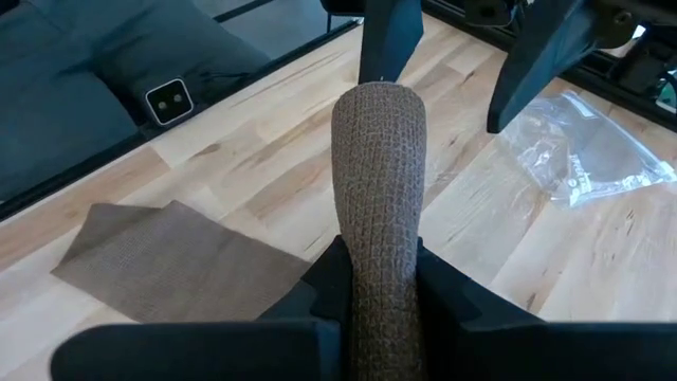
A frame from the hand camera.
Prompt: Which of pixel x=507, y=132 or pixel x=345, y=206 is the shorter distance from the camera?
[A] pixel x=507, y=132 [B] pixel x=345, y=206
Response: B

Prompt: I'd like to know how much farther pixel x=124, y=163 is than pixel x=626, y=306 from where the camera is.
[A] 19.8 cm [B] 11.4 cm [C] 3.8 cm [D] 6.5 cm
Response: D

Prompt: How far is pixel x=112, y=246 from me, looking through this camera?
[A] 30.6 cm [B] 15.3 cm
Response: A

